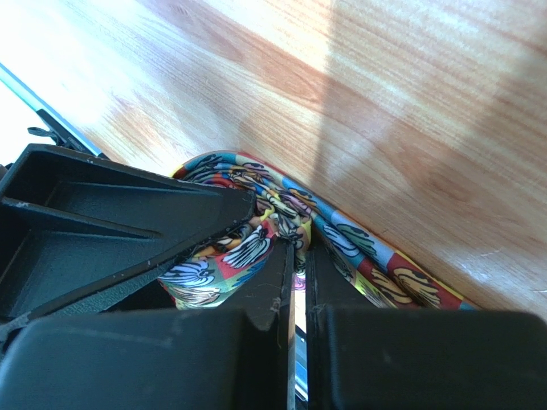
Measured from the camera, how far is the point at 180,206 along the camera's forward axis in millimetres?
140

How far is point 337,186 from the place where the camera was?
4.43 inches

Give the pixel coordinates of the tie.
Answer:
(244, 248)

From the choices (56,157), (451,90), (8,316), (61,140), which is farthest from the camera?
(61,140)

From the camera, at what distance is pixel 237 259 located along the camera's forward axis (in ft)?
0.442

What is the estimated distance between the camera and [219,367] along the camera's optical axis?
0.033 m

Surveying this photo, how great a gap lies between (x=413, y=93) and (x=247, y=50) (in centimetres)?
4.9

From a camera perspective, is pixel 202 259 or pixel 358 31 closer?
pixel 358 31

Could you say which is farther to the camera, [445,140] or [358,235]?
[358,235]

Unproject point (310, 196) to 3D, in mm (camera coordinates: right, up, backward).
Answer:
(13, 3, -128)

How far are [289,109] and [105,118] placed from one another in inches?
9.16

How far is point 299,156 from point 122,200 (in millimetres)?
70

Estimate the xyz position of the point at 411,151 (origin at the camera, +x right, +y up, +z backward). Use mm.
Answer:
(31, 12, -80)

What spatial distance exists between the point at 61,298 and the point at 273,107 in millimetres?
85

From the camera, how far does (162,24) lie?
0.404 ft

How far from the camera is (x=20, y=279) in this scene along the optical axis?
0.410 ft

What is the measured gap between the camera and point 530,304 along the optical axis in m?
0.084

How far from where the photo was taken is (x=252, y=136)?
0.432 feet
